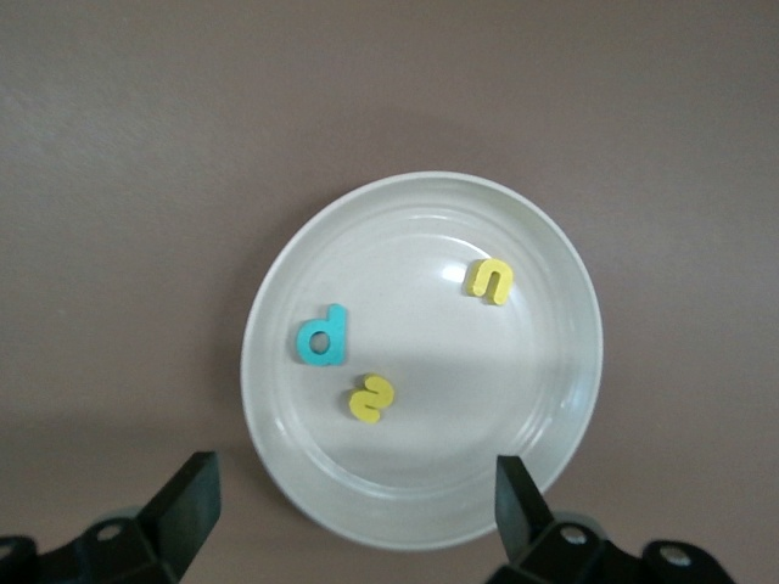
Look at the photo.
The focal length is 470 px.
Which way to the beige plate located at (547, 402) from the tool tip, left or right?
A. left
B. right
B. right
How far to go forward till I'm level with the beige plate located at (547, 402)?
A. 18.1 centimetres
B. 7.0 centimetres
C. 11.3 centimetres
C. 11.3 centimetres
